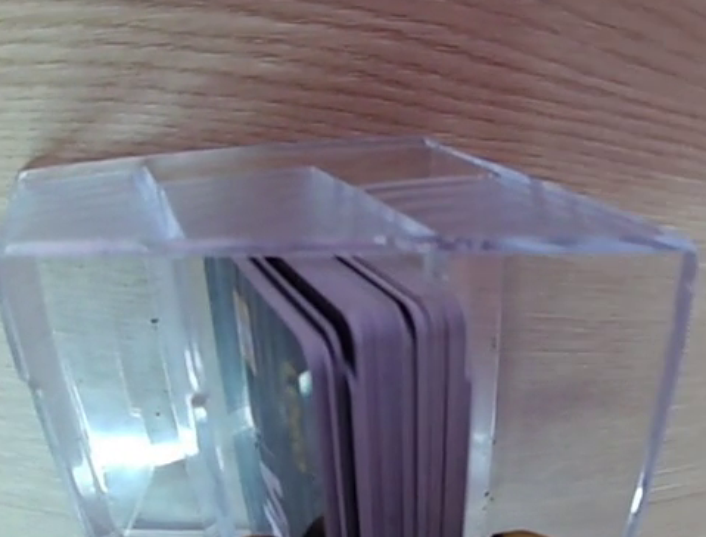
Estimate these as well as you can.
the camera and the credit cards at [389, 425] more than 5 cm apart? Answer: yes
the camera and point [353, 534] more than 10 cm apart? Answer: no
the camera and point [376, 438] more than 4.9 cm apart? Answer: yes
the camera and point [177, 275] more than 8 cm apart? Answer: yes
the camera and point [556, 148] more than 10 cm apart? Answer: yes
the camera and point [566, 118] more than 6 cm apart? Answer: yes
